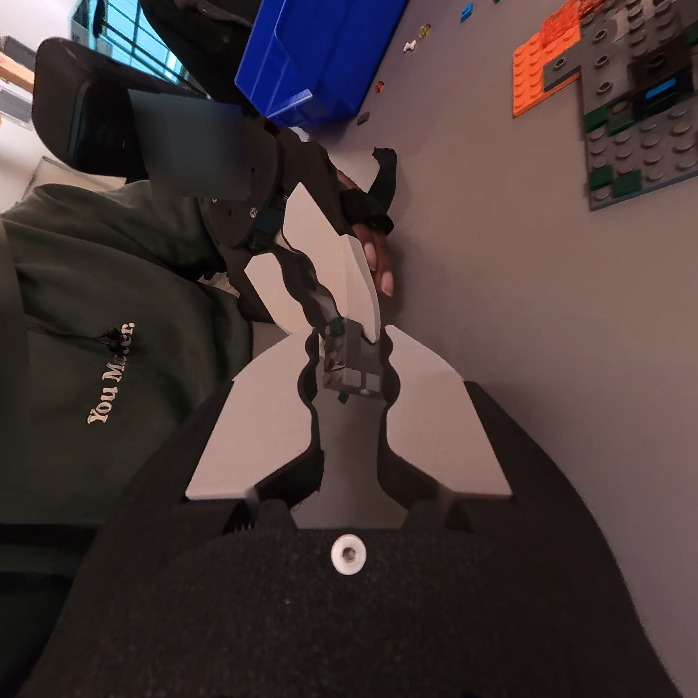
Operator: Which is closer to the camera if you compare the spot at pixel (68, 151) and the spot at pixel (375, 151)?
Robot: spot at pixel (68, 151)
Operator: whats closer to the camera the spot at pixel (211, 442) or the spot at pixel (138, 27)
Robot: spot at pixel (211, 442)
Operator: Which is the more faraway one, the spot at pixel (180, 361) or the spot at pixel (476, 18)?
Robot: spot at pixel (180, 361)
Operator: Tell me the distance from the viewpoint to the spot at pixel (593, 263). Measure in inches. Number only.
Robot: 5.0
